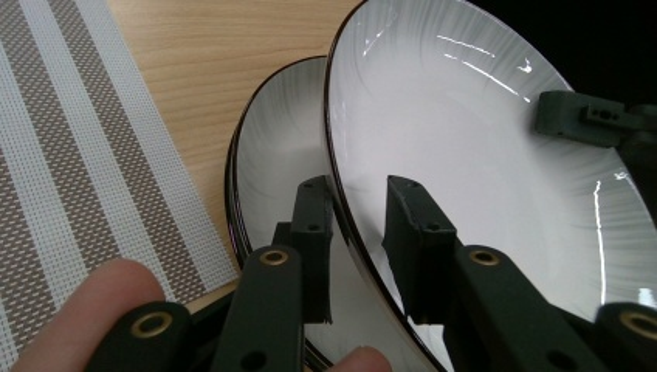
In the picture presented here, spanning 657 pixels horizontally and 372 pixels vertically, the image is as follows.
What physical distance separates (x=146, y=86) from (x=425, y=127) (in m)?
0.14

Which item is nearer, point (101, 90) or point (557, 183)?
point (101, 90)

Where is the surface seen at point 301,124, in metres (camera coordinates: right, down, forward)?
(-0.014, -0.032, 0.174)

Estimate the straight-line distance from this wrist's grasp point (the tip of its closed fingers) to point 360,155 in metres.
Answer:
0.03

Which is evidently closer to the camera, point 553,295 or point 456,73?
point 553,295

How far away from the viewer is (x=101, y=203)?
0.437 feet

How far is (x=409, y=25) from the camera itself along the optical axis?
0.546ft

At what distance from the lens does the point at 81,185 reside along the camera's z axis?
5.24 inches

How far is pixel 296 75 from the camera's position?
167 mm

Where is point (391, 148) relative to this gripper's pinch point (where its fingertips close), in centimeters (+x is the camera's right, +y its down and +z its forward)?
(1.8, -2.4, 3.4)

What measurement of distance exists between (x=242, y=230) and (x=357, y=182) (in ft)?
0.14

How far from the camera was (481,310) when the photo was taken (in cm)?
5.7

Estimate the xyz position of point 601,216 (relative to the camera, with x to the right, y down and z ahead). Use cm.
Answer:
(14.3, 1.6, 17.4)

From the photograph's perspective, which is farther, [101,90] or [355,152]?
[101,90]

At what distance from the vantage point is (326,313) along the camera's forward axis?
79 mm

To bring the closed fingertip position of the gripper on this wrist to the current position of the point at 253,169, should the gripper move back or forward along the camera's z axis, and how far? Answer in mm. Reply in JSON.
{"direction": "forward", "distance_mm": 31}

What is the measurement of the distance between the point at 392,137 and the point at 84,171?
130 millimetres

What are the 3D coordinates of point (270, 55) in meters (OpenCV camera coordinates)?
(-0.039, -0.089, 0.226)

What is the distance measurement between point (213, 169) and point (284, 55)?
4.38 inches

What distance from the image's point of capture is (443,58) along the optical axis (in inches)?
7.04

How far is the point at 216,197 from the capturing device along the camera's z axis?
15.8 centimetres

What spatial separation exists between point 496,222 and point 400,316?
0.361 ft

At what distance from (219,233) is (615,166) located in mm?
212

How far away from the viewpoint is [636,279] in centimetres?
16.7

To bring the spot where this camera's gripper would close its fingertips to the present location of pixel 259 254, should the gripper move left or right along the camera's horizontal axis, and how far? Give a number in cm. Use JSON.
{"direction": "left", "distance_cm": 2.4}

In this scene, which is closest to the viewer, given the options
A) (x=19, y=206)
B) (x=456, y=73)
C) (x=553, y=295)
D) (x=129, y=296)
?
(x=129, y=296)

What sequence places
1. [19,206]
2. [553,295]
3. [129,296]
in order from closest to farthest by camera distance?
[129,296] → [19,206] → [553,295]
